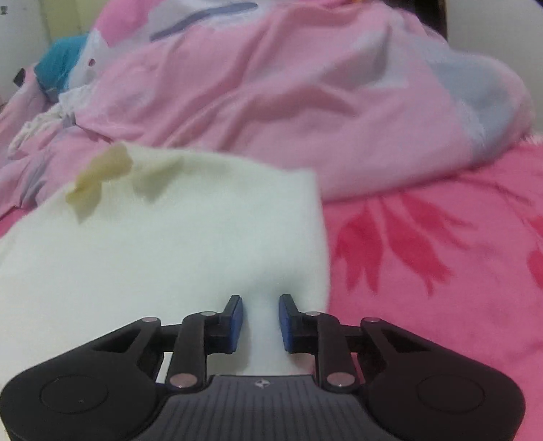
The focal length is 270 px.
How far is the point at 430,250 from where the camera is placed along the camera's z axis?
0.581 feet

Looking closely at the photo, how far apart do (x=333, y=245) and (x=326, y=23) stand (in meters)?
0.261

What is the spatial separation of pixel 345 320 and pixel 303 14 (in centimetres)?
31.8

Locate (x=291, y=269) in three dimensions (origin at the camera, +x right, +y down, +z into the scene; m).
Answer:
(0.011, 0.027, 0.149)

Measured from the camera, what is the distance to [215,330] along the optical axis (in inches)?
3.75

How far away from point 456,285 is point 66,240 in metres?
0.356

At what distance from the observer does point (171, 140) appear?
0.263 metres

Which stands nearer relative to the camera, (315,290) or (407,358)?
(407,358)

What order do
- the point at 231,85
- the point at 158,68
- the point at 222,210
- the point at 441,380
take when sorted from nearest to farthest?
the point at 441,380 → the point at 222,210 → the point at 231,85 → the point at 158,68

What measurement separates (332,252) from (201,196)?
0.386ft

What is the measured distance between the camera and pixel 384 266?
0.174 metres

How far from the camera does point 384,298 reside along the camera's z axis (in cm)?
15.6

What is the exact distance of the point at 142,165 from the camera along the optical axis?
0.723 ft

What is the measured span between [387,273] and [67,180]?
1.264 ft

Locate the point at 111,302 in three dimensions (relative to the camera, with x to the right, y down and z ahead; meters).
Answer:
(-0.109, 0.054, 0.157)

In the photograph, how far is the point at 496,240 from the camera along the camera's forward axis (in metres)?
0.170

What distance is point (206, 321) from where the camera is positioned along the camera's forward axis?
95 millimetres

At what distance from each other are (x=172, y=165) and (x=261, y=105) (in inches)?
3.85

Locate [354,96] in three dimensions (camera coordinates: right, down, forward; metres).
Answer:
(0.084, -0.125, 0.246)

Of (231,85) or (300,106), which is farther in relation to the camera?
(231,85)

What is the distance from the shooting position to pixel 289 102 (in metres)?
0.234

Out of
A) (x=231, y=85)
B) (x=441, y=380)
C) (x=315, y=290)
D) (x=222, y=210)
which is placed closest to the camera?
(x=441, y=380)

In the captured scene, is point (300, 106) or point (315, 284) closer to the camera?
point (315, 284)
